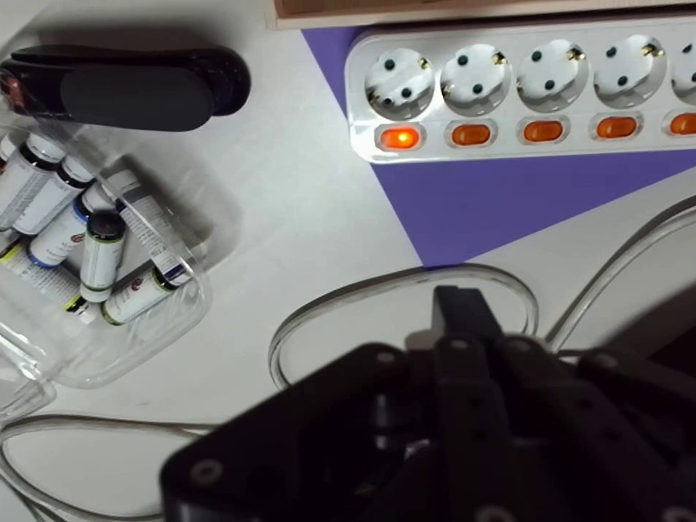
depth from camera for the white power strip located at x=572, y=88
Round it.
12 inches
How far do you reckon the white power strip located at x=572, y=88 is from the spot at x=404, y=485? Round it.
11 inches
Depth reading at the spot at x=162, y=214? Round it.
14 inches
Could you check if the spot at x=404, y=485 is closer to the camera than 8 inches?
yes
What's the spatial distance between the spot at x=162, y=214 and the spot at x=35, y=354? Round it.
7 inches
